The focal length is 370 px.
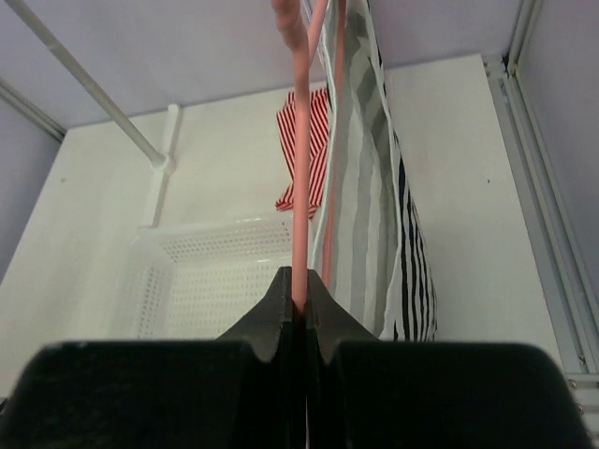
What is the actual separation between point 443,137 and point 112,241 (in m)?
0.728

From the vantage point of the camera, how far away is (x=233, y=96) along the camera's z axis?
918 mm

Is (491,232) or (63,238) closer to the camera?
(491,232)

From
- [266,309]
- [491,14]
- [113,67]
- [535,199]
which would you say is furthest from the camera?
[113,67]

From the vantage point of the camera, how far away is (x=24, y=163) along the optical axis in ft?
3.147

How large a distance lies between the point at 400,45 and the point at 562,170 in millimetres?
408

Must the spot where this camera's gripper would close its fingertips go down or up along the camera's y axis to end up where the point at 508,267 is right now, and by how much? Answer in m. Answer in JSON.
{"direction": "down", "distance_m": 0.041}

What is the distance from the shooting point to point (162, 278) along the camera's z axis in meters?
0.699

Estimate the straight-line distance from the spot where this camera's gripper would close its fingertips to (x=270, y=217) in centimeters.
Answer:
45.5

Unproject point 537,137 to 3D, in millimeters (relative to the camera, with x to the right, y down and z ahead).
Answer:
(438, -171, 677)

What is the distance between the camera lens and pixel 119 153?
93.4 cm

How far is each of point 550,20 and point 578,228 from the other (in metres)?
0.358

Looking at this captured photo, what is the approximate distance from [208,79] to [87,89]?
0.299 meters

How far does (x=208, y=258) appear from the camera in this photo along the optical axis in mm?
694

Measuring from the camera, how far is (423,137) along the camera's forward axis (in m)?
0.717

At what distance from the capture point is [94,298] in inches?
29.40

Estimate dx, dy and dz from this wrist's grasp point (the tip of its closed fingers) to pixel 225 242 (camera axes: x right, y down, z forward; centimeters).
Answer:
(-13.7, 0.6, 50.3)

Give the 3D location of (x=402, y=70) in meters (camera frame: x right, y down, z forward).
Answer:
(0.222, -0.351, 0.810)

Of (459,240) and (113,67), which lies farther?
(113,67)

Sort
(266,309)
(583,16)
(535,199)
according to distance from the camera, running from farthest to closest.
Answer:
(535,199)
(583,16)
(266,309)

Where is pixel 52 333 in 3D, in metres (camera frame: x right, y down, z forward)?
(-0.508, 0.213, 0.735)

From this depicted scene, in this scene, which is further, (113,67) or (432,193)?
(113,67)

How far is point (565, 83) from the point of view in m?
0.583

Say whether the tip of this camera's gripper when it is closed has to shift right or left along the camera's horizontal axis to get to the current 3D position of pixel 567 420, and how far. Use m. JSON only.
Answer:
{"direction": "right", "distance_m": 0.024}

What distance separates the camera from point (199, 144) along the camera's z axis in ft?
2.856

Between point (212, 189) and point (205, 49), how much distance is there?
1.016 ft

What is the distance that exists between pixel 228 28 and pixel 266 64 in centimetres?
11.1
